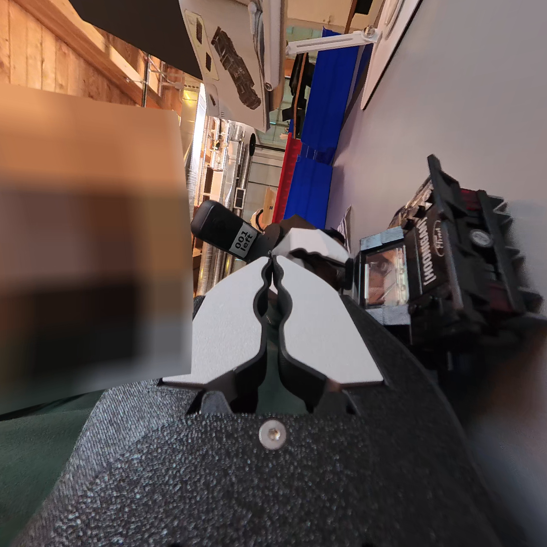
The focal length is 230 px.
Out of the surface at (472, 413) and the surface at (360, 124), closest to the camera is the surface at (472, 413).
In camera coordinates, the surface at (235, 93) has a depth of 40.7 cm.
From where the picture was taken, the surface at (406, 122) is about 19.4 cm away.
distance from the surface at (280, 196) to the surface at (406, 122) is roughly 76.9 cm
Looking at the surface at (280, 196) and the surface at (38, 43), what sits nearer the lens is the surface at (280, 196).
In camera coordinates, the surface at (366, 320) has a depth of 8.3 cm.
